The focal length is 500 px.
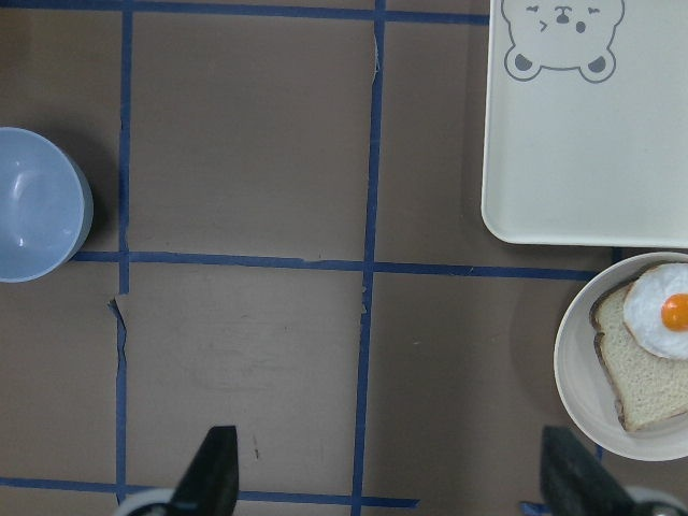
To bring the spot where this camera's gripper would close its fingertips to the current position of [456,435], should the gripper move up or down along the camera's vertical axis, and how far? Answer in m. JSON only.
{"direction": "down", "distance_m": 0.120}

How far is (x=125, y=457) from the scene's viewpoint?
0.509 meters

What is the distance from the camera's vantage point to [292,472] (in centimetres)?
50.7

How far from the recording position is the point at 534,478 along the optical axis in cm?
50.3

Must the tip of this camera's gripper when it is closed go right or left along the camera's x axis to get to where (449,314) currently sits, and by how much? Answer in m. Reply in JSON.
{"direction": "right", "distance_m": 0.090}

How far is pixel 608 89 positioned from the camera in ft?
1.556

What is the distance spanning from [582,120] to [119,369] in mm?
516

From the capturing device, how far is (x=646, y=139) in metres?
0.477

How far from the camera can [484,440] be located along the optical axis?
502mm

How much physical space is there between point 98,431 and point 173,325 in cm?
13.6

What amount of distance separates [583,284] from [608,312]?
0.115ft

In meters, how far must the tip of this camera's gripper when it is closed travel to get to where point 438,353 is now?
0.347

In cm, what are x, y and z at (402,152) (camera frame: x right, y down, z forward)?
(5.4, -10.5, 48.3)

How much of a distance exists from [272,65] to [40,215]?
0.271m

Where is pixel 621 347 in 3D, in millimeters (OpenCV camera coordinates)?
(261, 83, 472)

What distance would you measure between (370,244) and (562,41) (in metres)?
0.265

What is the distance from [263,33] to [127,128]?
0.161 meters

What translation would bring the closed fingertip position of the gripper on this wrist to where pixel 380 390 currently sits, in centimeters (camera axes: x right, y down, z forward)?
(2.1, 7.4, 34.0)

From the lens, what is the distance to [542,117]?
47.7cm

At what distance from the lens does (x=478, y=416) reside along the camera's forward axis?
0.500 metres

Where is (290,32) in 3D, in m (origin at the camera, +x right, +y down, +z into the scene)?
(-0.054, -0.218, 0.478)

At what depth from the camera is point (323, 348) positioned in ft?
1.634
